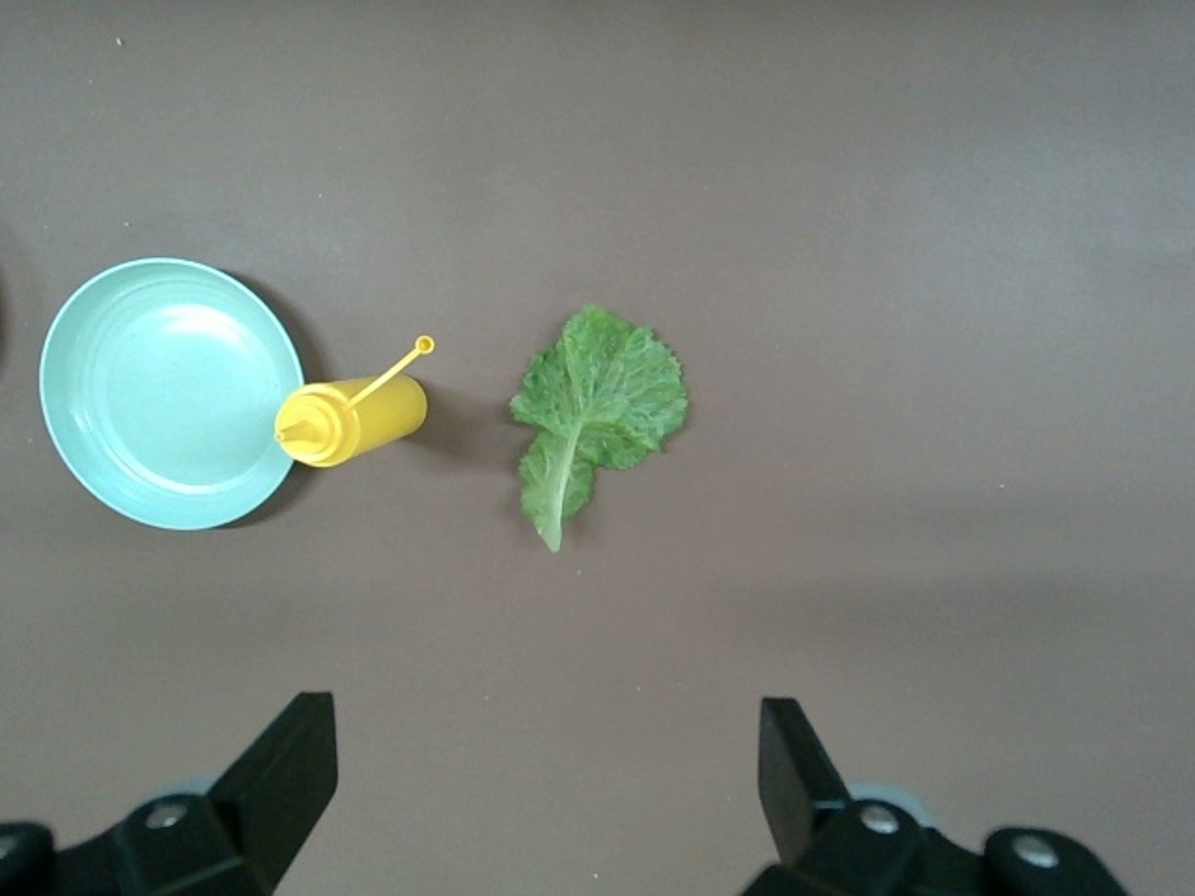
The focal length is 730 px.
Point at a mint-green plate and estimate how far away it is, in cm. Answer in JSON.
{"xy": [172, 368], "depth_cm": 53.9}
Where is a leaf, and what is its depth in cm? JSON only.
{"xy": [604, 396], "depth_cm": 52.0}
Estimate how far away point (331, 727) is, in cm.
14.9
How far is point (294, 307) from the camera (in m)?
0.54
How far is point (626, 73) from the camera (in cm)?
50.3
